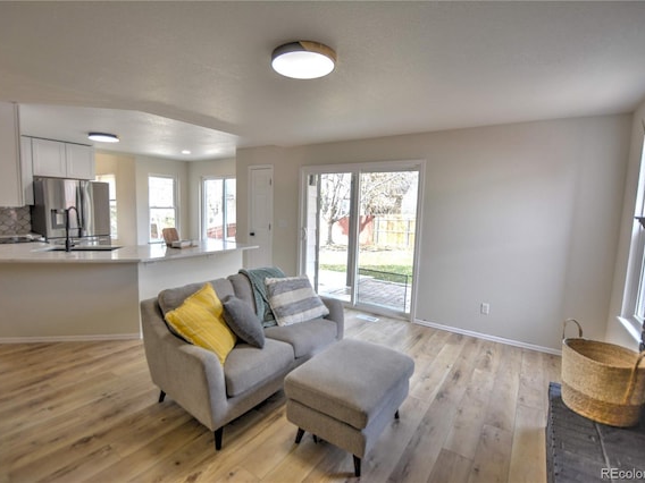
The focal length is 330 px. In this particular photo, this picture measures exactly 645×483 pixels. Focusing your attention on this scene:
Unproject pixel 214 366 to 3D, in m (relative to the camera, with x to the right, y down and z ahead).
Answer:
(-0.61, 0.70, 1.81)

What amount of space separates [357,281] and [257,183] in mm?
2342

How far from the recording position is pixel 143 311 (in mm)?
2163

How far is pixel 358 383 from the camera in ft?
5.87

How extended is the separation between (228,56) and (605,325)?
4.01m

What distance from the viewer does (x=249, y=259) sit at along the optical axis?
18.4 ft

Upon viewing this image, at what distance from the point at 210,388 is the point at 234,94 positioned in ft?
7.35

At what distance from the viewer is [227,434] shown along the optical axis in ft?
6.63

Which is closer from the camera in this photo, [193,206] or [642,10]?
[642,10]

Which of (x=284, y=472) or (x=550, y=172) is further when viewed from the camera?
(x=550, y=172)

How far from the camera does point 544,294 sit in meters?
3.43

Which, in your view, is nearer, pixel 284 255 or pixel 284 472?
pixel 284 472

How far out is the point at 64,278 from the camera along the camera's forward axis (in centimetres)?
315

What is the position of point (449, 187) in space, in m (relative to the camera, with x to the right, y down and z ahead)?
(1.45, -0.62, 3.82)

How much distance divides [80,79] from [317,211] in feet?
10.6

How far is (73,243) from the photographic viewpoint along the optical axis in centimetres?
476

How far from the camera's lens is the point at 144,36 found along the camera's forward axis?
1753 millimetres

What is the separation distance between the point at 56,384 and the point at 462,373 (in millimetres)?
3316

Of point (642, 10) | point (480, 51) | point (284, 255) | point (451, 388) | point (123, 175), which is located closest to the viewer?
point (642, 10)

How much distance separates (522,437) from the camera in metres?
2.13

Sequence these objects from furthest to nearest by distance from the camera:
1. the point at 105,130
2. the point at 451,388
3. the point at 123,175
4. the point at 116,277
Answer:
the point at 123,175 → the point at 105,130 → the point at 116,277 → the point at 451,388

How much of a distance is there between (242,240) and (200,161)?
2.44m

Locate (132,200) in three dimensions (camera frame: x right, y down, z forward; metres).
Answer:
(-3.76, -0.82, 6.31)
